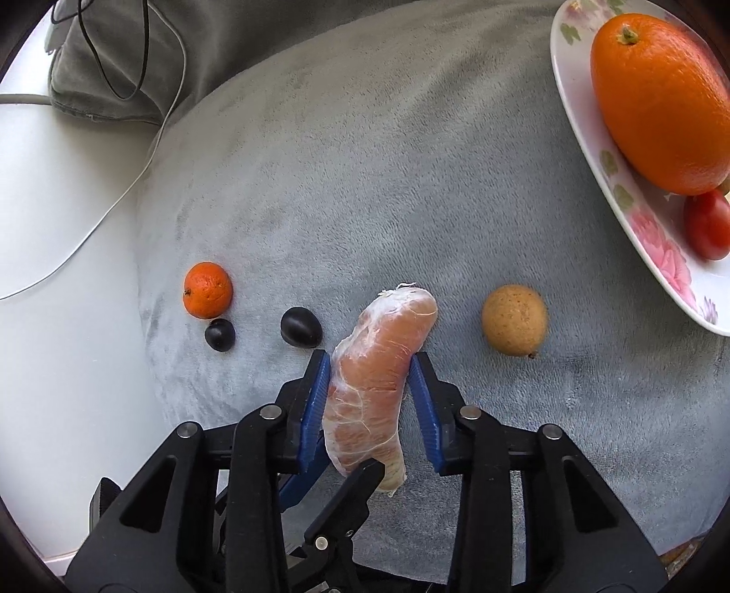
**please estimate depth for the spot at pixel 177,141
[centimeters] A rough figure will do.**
22

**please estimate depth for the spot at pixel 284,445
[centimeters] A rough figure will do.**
7

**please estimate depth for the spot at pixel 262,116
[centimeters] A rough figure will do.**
16

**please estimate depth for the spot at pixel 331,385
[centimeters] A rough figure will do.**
12

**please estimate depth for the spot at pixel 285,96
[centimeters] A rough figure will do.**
15

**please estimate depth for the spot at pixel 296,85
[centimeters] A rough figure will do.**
15

